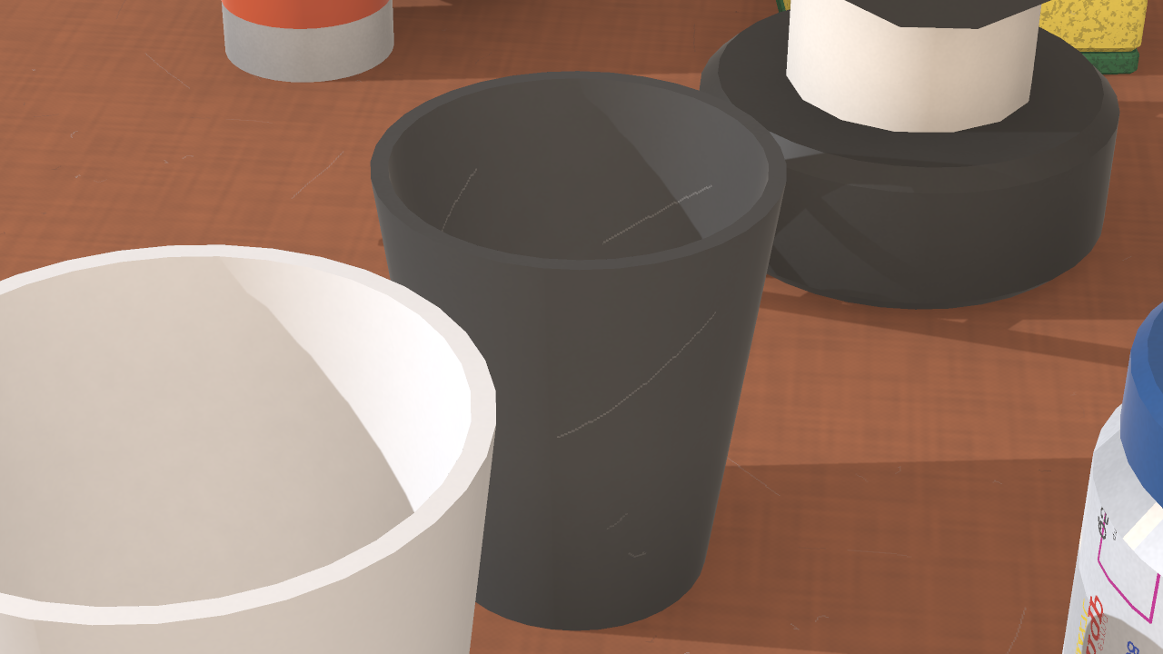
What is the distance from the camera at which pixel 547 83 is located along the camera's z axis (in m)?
0.419

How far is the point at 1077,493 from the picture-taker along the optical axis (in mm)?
451

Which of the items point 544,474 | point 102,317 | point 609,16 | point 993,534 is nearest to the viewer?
point 102,317

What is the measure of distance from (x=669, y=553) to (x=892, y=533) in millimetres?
52

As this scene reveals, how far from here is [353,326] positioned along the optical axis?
305 mm

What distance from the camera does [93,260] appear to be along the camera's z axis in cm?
30.6

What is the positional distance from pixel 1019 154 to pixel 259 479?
228mm

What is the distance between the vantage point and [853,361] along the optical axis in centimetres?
49.0

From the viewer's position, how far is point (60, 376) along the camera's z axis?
30.8 centimetres

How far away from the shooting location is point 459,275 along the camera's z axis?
37.1 cm

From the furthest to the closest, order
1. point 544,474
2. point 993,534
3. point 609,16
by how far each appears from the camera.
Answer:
1. point 609,16
2. point 993,534
3. point 544,474

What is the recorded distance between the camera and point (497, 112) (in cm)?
41.8

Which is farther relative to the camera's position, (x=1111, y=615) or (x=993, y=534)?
(x=993, y=534)

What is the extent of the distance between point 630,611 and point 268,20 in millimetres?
234

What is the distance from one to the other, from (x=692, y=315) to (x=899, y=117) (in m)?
0.141

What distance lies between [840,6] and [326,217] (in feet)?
0.424

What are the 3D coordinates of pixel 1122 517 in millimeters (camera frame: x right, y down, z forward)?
(74, 26, 319)

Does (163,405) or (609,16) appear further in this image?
(609,16)

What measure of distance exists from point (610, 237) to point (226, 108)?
185mm

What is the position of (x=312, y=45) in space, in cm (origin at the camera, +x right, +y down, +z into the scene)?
(-6.8, -7.1, 59.3)

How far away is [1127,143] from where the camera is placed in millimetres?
574

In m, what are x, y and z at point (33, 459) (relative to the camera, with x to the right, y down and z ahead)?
(-0.073, 0.018, 0.310)

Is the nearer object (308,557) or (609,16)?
(308,557)
